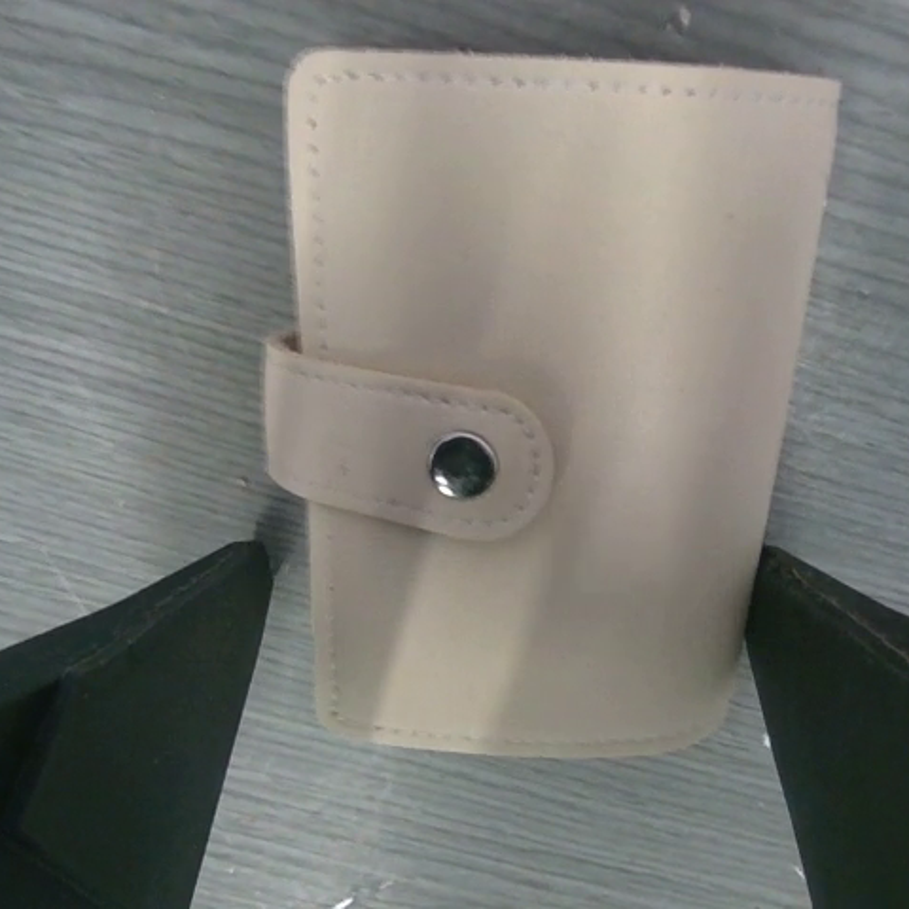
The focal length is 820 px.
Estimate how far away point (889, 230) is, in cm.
12.9
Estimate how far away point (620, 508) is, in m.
0.119
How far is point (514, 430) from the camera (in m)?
0.111
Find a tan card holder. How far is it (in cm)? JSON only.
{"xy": [555, 285], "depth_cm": 10.8}
